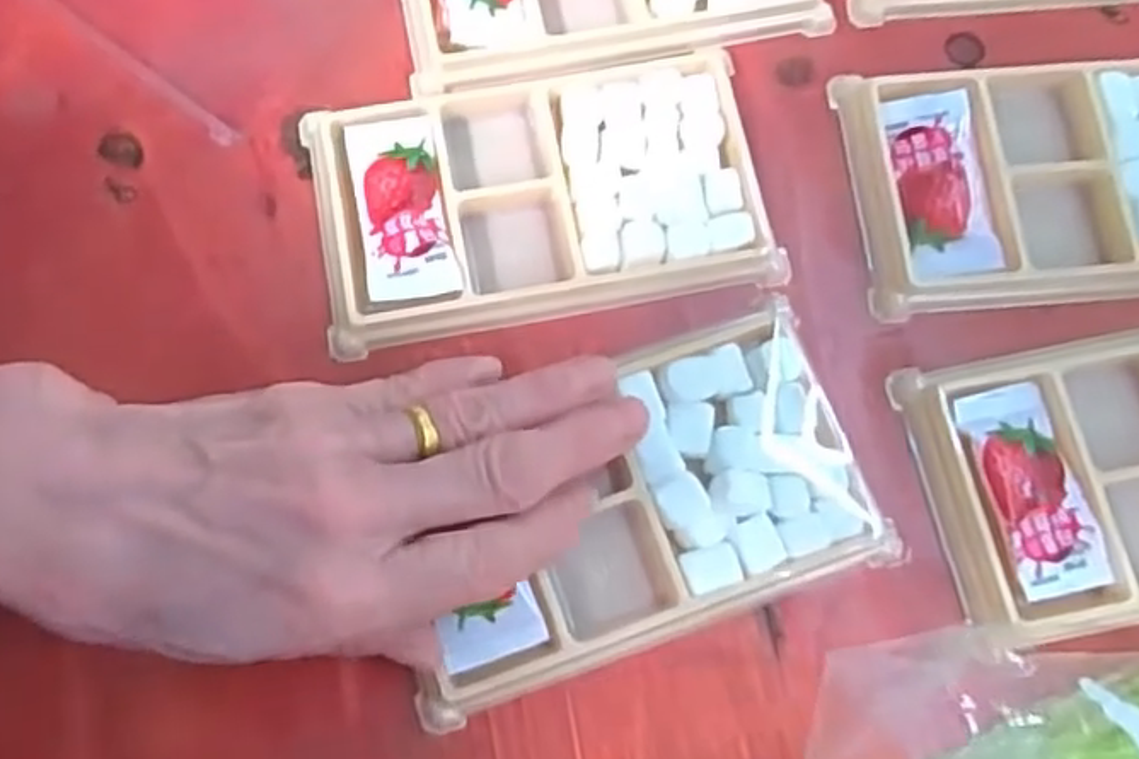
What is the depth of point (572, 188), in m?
0.300
